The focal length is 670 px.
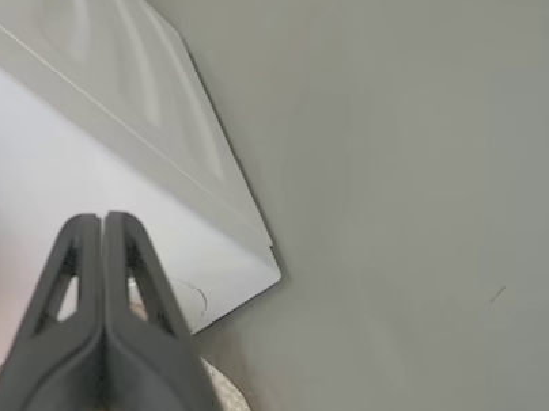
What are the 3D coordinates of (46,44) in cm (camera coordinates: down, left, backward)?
(-12.3, 16.9, -47.9)

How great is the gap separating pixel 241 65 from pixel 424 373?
1.501ft

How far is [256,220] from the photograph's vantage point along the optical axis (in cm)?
67.0

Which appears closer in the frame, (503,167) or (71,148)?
(71,148)

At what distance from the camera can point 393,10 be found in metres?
0.771

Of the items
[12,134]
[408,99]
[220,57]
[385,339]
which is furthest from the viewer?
[220,57]

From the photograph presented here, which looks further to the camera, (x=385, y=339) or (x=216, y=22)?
(x=216, y=22)

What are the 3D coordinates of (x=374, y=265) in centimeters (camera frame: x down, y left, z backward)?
(5.3, -8.2, -63.0)

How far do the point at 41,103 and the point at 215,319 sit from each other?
303 mm

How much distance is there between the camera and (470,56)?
687mm

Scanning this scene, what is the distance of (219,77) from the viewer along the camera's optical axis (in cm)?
87.8

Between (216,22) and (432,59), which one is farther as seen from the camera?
(216,22)

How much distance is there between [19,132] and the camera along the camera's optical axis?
429mm

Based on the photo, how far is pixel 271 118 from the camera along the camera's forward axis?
0.791 m

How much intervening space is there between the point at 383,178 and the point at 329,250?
0.274 ft

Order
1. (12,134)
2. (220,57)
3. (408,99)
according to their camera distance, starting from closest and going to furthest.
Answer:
1. (12,134)
2. (408,99)
3. (220,57)

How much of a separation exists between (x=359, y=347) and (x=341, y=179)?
173 millimetres

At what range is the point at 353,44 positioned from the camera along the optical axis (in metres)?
0.778

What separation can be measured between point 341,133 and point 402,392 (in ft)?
0.896

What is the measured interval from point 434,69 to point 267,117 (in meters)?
0.185

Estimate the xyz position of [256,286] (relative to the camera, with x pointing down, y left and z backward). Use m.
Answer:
(0.076, 0.019, -0.634)

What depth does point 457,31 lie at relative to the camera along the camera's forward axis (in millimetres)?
706

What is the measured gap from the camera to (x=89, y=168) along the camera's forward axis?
47.2 centimetres
